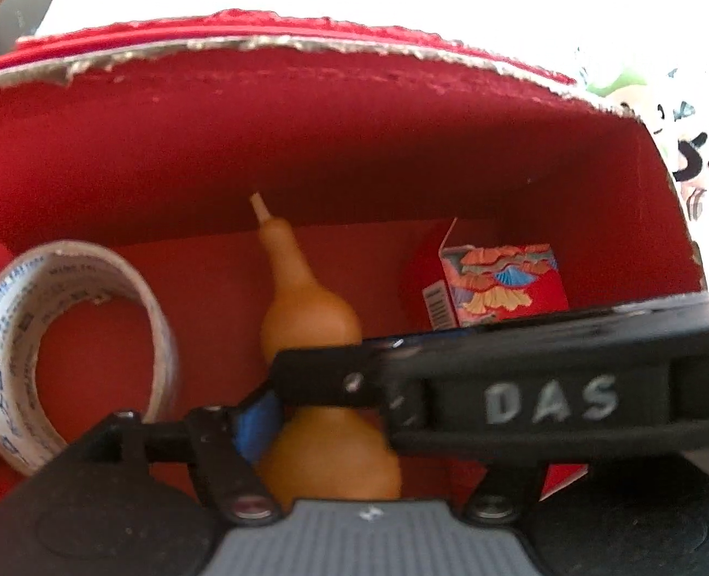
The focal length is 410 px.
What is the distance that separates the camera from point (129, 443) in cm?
8.1

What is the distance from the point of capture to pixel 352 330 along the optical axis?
144mm

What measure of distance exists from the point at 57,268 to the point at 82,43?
0.089 metres

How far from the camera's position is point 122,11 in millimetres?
210

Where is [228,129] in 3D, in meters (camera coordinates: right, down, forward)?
(-0.039, -0.048, 0.115)

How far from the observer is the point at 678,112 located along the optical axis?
27.0 centimetres

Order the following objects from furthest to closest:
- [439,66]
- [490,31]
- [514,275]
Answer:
[490,31] > [514,275] > [439,66]

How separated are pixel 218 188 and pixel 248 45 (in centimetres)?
7.5

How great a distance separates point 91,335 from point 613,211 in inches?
10.20

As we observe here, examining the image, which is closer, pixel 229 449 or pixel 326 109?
pixel 229 449

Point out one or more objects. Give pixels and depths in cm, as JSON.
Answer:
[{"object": "small patterned red carton", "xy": [499, 286], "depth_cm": 19.0}, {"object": "gourd", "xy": [308, 302], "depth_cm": 14.3}]

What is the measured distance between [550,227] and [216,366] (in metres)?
0.192

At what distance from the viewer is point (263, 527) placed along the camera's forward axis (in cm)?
5.6

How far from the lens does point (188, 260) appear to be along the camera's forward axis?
187 mm

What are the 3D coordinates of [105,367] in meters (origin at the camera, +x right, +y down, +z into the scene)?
(-0.115, 0.036, 0.160)

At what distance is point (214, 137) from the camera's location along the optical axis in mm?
117

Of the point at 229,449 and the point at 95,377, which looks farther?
the point at 95,377

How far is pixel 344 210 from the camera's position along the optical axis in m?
0.201
